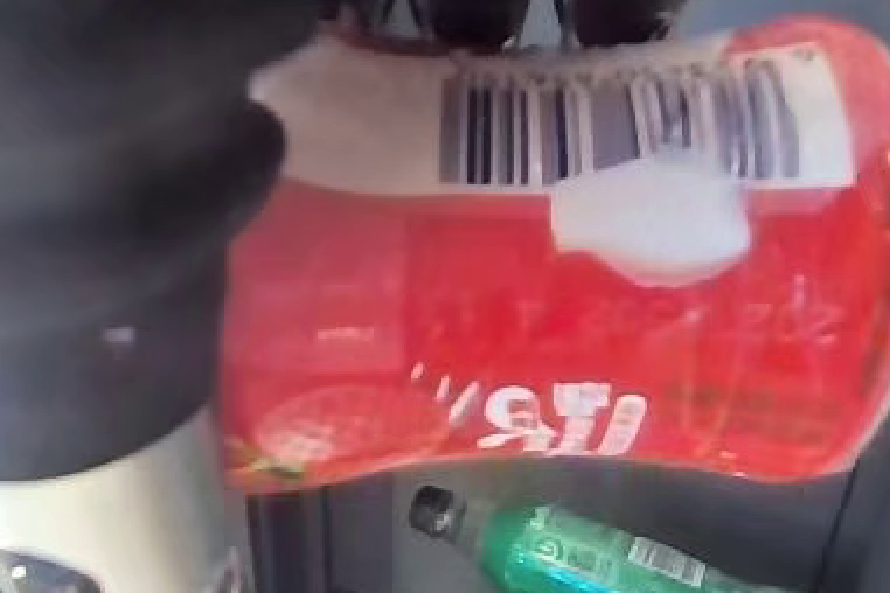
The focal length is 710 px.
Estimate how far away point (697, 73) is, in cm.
7.7
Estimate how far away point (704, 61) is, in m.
0.078
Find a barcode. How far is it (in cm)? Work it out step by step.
Position in the image: (645, 124)
Endpoints: (441, 122), (838, 116)
Size in the image = √((838 − 441)² + (122 − 116)²) = 397 px
Actual size ≈ 4.1 cm
Depth = focal length × actual size ÷ size in the image = 710 × 4.1 ÷ 397 = 7.3 cm
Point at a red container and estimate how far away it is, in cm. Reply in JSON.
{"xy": [561, 309], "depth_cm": 7.8}
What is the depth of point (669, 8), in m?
0.091
